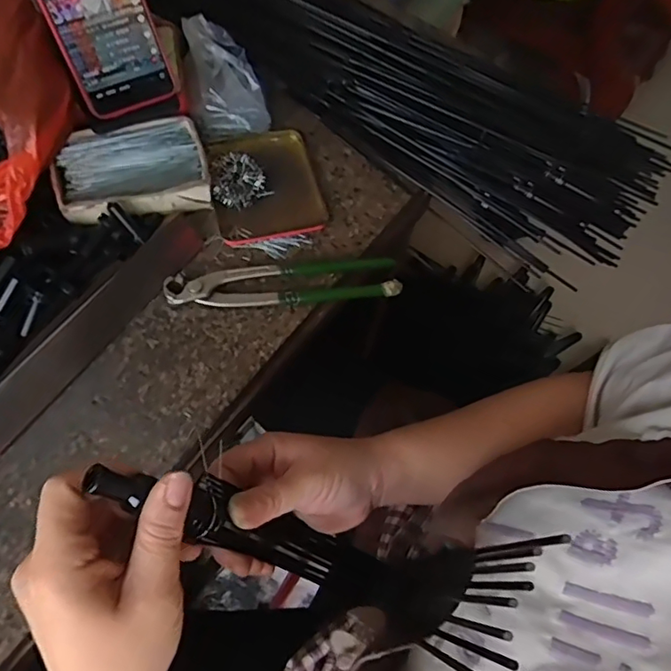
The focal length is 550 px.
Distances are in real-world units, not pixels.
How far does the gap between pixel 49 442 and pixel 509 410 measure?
33.9 centimetres

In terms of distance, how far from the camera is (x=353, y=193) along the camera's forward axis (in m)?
0.54

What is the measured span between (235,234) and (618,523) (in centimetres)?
38.3

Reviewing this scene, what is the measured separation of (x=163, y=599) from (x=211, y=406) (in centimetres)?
20.3

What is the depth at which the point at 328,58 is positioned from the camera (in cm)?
55.0

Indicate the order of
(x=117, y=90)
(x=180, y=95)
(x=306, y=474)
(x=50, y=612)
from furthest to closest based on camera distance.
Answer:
1. (x=180, y=95)
2. (x=117, y=90)
3. (x=306, y=474)
4. (x=50, y=612)

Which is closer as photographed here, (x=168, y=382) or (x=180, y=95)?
(x=168, y=382)

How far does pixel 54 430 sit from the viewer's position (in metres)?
0.41

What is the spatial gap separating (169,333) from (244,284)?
2.99 inches

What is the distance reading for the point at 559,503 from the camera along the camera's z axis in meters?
0.27

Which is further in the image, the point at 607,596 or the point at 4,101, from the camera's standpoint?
the point at 4,101

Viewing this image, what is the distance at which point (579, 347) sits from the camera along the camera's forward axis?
53.96 inches

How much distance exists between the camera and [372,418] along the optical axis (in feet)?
1.96

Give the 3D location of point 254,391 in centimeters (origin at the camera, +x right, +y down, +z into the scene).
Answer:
(-6.9, 4.8, 46.1)

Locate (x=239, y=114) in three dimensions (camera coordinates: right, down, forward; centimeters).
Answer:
(-9.2, -21.2, 52.2)

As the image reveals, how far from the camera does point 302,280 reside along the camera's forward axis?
1.595 feet

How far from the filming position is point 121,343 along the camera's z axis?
445mm

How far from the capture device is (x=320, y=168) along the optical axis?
54.6cm

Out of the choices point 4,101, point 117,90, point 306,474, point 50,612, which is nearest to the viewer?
point 50,612

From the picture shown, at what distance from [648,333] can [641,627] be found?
234 mm

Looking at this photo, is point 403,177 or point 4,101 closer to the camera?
point 4,101

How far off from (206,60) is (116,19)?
93 mm

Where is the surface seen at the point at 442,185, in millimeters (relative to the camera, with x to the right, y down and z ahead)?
(105, -147, 534)
